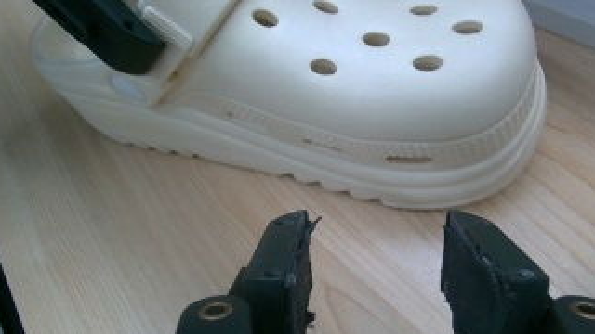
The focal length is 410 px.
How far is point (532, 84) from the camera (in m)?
0.159
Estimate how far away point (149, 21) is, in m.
0.144
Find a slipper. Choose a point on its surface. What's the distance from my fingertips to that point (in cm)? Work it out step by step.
Where the fingertips would meet: pixel (377, 245), depth ≈ 11.2 cm
Slipper: pixel (374, 97), depth ≈ 14.5 cm
Forward = object depth - fingertip depth = 14.5 - 11.2 = 3.3 cm
Right of the fingertips ≈ 0.2 cm
Down from the fingertips ≈ -5.2 cm
Straight-line distance = √(forward² + right² + down²) = √(3.3² + 0.2² + (-5.2)²) = 6.2 cm
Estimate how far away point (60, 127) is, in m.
0.260
